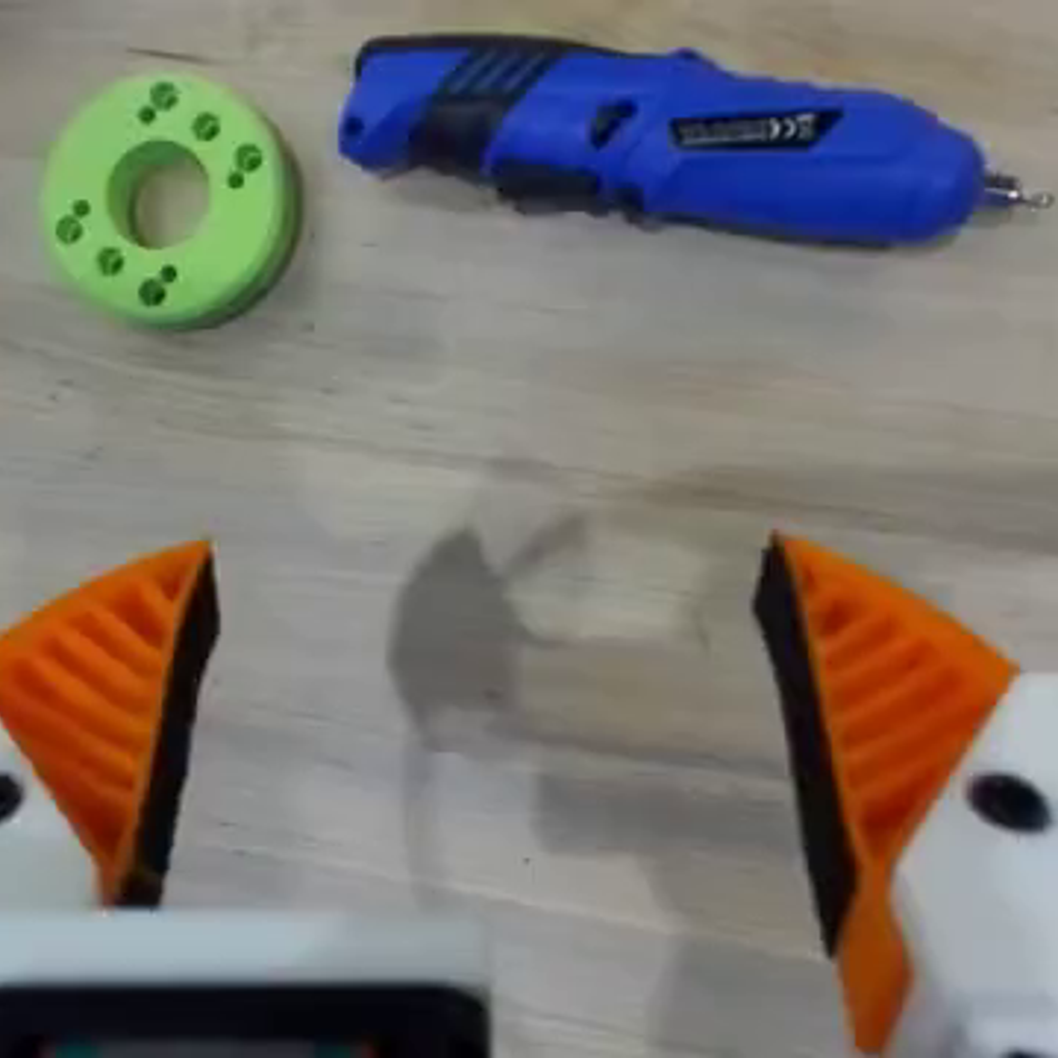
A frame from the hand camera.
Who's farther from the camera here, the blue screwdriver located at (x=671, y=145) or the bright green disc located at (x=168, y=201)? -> I think the bright green disc.
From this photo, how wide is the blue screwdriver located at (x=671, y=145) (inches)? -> Probably around 2.0 in.
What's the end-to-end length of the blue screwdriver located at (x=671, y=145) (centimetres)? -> I'd guess 21.8 cm.
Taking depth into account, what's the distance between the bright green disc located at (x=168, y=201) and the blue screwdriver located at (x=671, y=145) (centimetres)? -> About 18.2 cm apart.
